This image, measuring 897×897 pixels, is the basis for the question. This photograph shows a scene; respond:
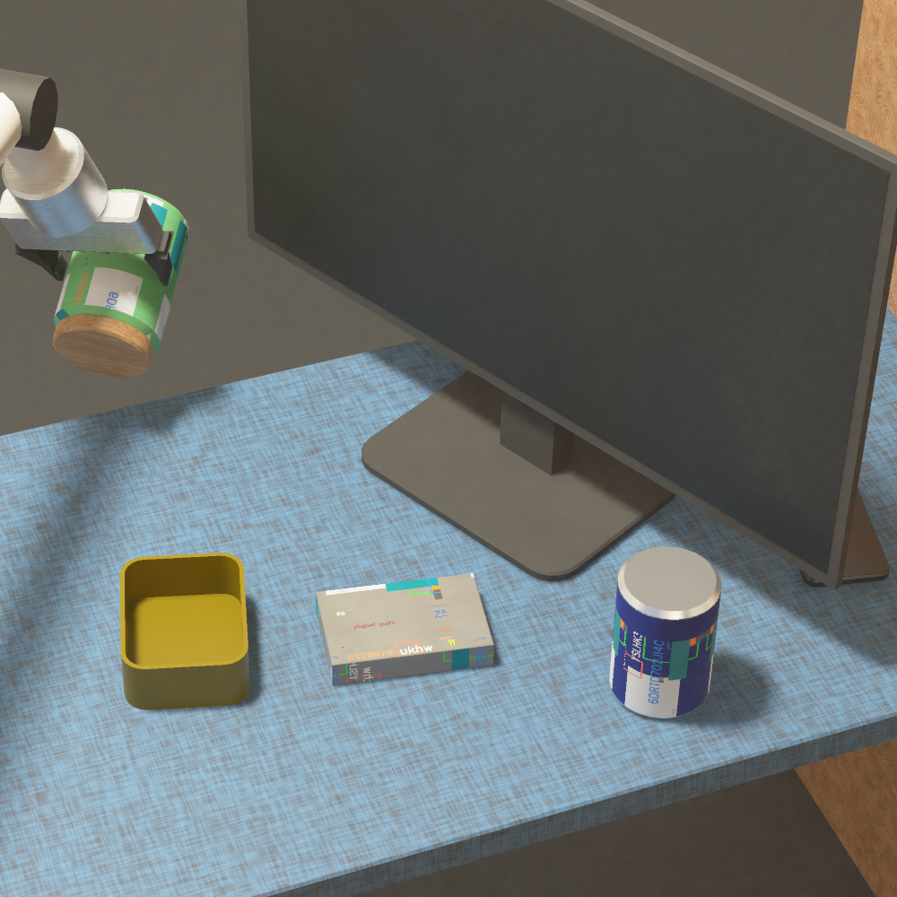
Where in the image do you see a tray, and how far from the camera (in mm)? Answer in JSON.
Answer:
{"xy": [184, 631], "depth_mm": 2031}

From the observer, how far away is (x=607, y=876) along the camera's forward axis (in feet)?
8.778

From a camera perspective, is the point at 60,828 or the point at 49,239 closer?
the point at 60,828

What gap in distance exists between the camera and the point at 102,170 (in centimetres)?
354.3

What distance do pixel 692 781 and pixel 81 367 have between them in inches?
23.82

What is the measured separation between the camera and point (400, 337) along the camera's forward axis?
329.8 centimetres

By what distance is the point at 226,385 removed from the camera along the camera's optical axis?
88.57 inches

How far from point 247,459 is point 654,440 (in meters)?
0.350

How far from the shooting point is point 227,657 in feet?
6.599

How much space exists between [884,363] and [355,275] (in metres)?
0.458

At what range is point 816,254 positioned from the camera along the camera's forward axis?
5.947ft

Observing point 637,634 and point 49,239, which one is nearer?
point 637,634

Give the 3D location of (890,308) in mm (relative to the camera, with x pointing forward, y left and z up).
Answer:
(2341, -381, 121)

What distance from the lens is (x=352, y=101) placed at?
2.082 m

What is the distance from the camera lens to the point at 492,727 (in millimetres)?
1968

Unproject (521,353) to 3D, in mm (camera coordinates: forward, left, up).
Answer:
(2091, -56, 73)

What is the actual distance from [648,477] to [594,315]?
0.138 metres

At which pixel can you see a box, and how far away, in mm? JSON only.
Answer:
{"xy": [404, 629], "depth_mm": 2010}

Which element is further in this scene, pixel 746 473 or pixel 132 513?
pixel 132 513
